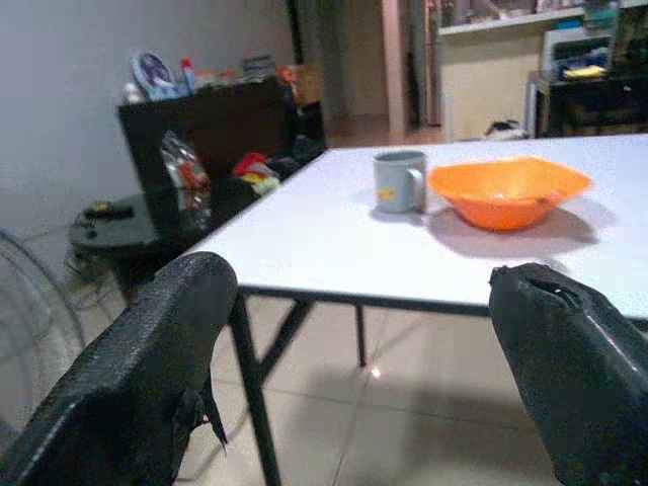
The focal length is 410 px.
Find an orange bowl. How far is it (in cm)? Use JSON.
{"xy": [509, 191], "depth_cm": 55.7}
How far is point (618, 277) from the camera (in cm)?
37.7
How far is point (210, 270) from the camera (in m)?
0.088
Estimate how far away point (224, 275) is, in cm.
9.6
